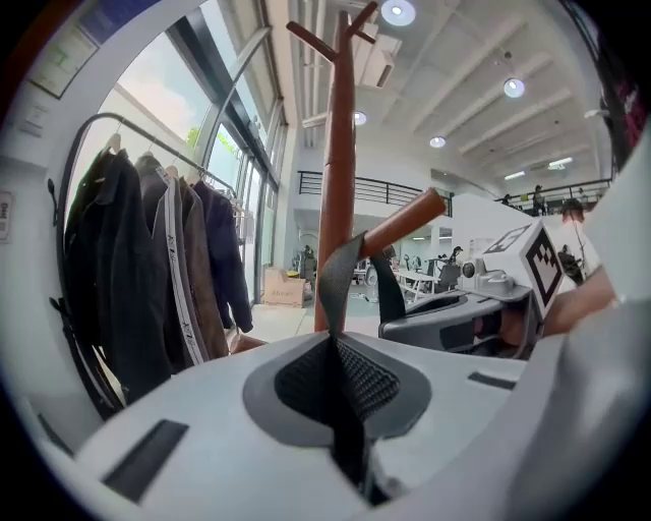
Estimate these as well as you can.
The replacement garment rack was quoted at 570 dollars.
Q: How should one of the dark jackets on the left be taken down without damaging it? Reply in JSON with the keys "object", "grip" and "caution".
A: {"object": "dark jacket", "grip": "hold the hanger near its hook and lift it off the rail", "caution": "avoid tugging on the fabric or tipping the rack"}
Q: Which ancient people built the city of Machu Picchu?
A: Machu Picchu was built by the Inca in the fifteenth century.
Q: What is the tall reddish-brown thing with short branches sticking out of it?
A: A coat stand
Q: What's the camera's distance to the point at (259,307)?
A: It's roughly 8.5ft from the lens.
Q: Please compute the straight-line distance between the point at (284,137) and the point at (330,138).
A: approx 15.2ft
Q: How far is the point at (222,249) to the peg at pixel (407,219)?
A: Close to 2.4ft.
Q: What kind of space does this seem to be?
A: A large, high-ceilinged indoor workspace
Q: Camera-to-peg at pixel (407,219) range?
A: The depth is 0.3ft.
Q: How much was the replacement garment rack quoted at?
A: The replacement garment rack was quoted at 570 dollars.
